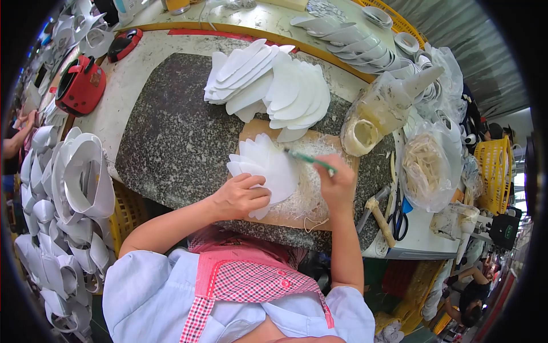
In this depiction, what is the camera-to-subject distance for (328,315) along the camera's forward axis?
0.632 ft

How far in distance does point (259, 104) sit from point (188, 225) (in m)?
0.284

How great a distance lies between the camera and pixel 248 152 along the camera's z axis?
13.69 inches

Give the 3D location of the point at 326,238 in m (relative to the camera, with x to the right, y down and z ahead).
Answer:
(0.129, 0.146, 0.378)

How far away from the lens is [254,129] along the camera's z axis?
0.356 m

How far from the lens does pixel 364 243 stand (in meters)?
0.393

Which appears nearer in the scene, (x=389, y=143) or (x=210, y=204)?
(x=210, y=204)

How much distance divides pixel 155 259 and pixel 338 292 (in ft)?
1.052

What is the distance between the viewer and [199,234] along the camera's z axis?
43.1 centimetres

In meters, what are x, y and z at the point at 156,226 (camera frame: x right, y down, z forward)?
(-0.205, 0.091, 0.259)

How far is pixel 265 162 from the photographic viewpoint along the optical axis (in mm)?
353

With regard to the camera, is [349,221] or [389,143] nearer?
[349,221]

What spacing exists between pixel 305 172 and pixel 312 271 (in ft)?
1.937

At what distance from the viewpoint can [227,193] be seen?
290mm

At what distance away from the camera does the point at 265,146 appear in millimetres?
356

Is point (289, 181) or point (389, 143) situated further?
point (389, 143)

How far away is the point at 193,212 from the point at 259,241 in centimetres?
20.1

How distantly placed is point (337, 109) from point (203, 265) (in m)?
0.430

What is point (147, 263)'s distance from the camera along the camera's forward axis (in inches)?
7.24

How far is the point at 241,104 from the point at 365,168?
0.329 metres

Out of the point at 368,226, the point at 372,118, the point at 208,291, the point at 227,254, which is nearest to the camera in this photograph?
the point at 208,291

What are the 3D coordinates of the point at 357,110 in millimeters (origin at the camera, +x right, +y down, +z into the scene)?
(200, -151, 350)

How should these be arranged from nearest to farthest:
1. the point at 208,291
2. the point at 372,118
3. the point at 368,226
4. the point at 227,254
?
the point at 208,291 → the point at 227,254 → the point at 372,118 → the point at 368,226
